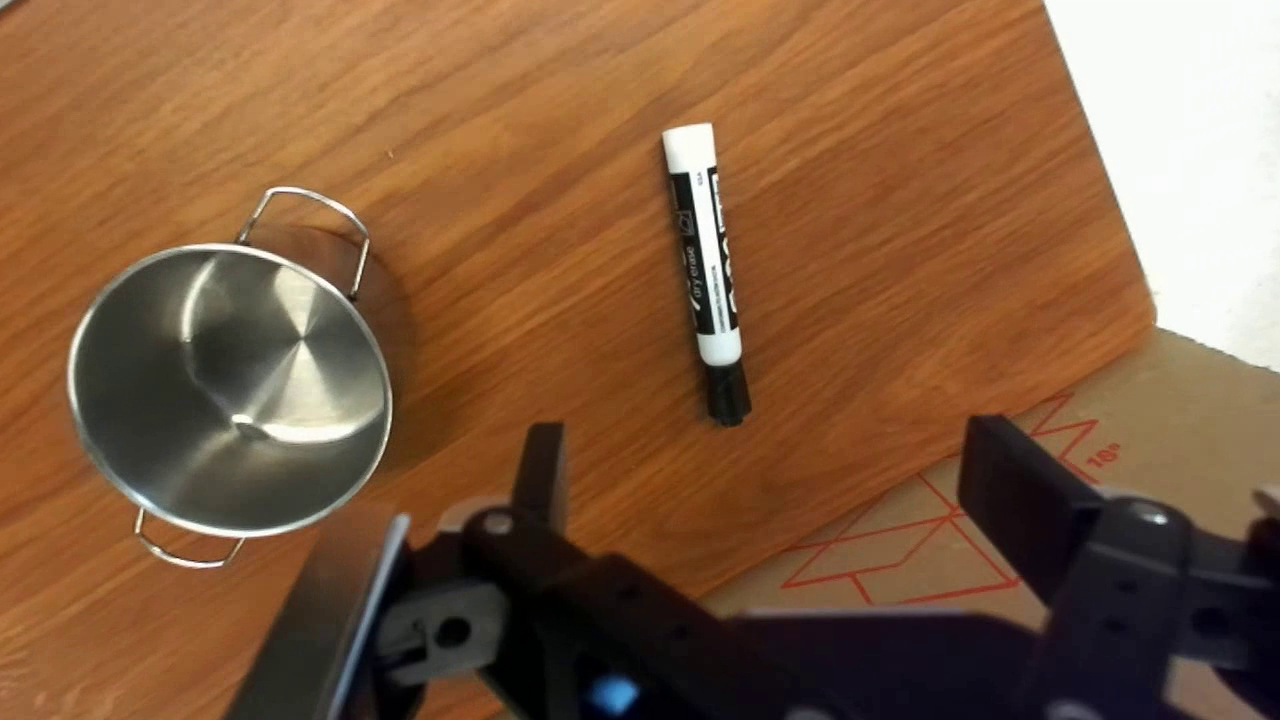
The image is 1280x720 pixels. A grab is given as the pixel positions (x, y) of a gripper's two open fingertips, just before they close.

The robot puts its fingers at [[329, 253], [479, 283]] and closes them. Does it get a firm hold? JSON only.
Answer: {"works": false, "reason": "finger_hits_object"}

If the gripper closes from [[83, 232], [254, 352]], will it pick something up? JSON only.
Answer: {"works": true}

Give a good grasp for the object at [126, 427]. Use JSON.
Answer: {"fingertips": [[108, 253], [274, 374]]}

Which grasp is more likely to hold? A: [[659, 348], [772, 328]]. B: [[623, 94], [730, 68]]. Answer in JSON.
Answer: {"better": "A", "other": "misses"}

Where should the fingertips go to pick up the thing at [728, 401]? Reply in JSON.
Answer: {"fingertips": [[661, 293], [760, 272]]}

